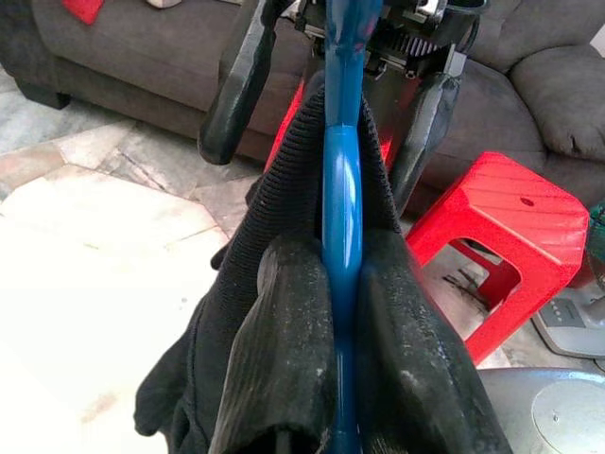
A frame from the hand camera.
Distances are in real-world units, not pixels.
Point [354, 264] and point [542, 162]: distance? A rough figure will do. Tell me briefly.
=> I'd say 123 cm.
Depth-wise, which is further back, point [137, 183] or point [354, 264]? Tell me briefly.
=> Point [137, 183], it's more distant.
Point [517, 219] is how far from the camera? A rough figure will do. Tell me briefly.
=> Approximately 76 cm.
In three-dimensional space, how far apart are point [517, 219] and point [145, 158]? A rough figure will do. Tell me briefly.
=> Straight line: 103 cm.
Are the camera and point [145, 158] more than 80 cm apart?
=> yep
How far is point [533, 342] located from point [137, 183]? A rough figure will do. Tell me briefly.
=> 130 cm
